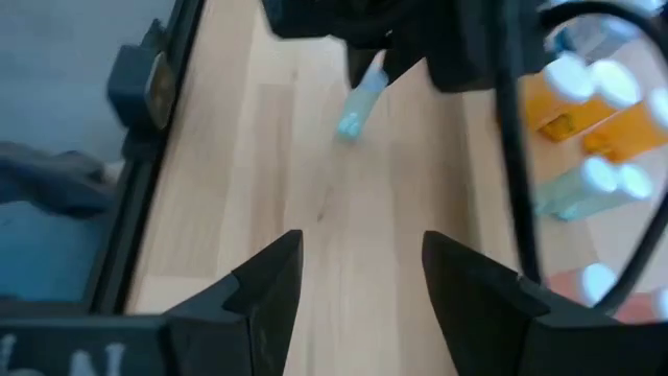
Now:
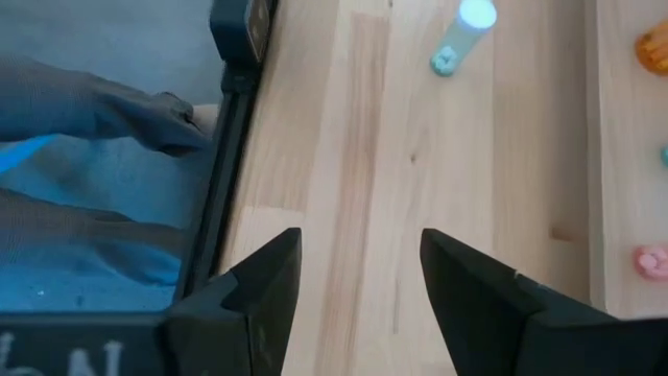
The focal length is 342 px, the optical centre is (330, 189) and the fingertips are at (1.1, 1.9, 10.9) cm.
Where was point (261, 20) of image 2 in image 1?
[165, 89]
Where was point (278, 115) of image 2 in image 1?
[183, 180]
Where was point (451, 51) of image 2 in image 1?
[356, 116]
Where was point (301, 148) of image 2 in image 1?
[208, 212]
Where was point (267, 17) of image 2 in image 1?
[173, 86]
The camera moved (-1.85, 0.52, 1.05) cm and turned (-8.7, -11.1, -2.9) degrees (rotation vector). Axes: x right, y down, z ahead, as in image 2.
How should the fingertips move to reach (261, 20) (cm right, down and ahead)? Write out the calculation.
Same point in image 1: (165, 89)
Lens distortion: small
Without the rotation = (165, 89) rotated by (8.7, 11.1, 2.9) degrees = (240, 32)
Shift in x = 240 - 261 = -21 px
Pixels from centre = 240 - 330 = -90 px
Depth = (focal length · move right - pixels from centre · move ahead) / shift = (342 · (-1.85) - (-90) · 1.05) / (-21) = (-632.7 - (-94.5)) / (-21) = -538.2 / (-21) = 25.6 cm
Right of the camera ≈ -5.2 cm
Down from the camera ≈ -12.8 cm
Offset = (right, down, depth) - fingertips = (-5.2, -12.8, 25.6) - (1.1, 1.9, 10.9) = (-6.3, -14.7, 14.7) cm
Would closing now pinch that exact spot? no
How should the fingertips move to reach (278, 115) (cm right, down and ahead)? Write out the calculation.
Same point in image 1: (183, 180)
Lens distortion: small
Without the rotation = (183, 180) rotated by (8.7, 11.1, 2.9) degrees = (257, 124)
Shift in x = 257 - 278 = -21 px
Pixels from centre = 257 - 330 = -73 px
Depth = (focal length · move right - pixels from centre · move ahead) / shift = (342 · (-1.85) - (-73) · 1.05) / (-21) = (-632.7 - (-76.65)) / (-21) = -556.05 / (-21) = 26.5 cm
Right of the camera = (x - centre x) · depth / focal length = (278 - 330) · 26.5 / 342 = -4.0 cm
Down from the camera = (y - centre y) · depth / focal length = (115 - 189) · 26.5 / 342 = -5.7 cm
Offset = (right, down, depth) - fingertips = (-4.0, -5.7, 26.5) - (1.1, 1.9, 10.9) = (-5.1, -7.6, 15.6) cm
Would closing now pinch that exact spot? no
